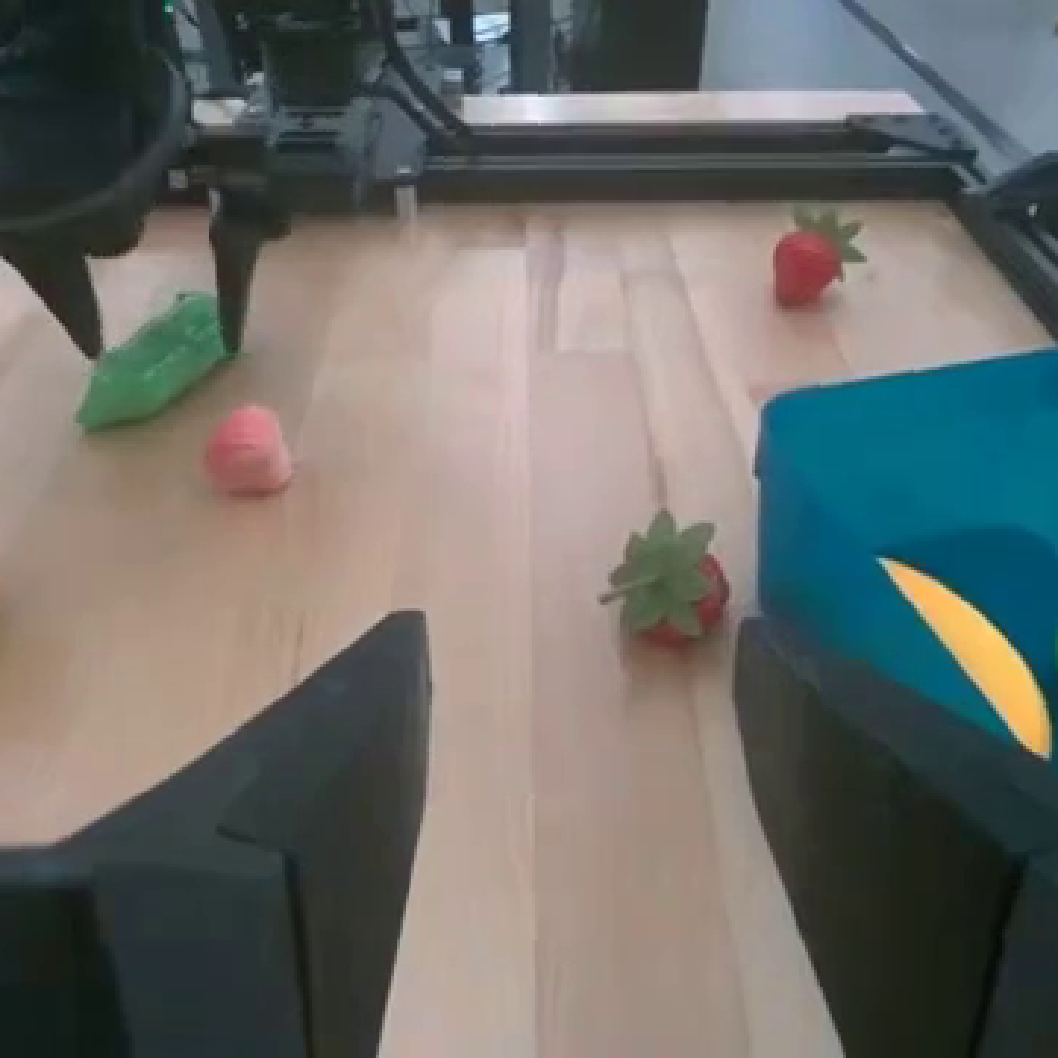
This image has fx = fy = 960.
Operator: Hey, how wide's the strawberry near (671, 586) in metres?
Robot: Probably around 0.035 m.
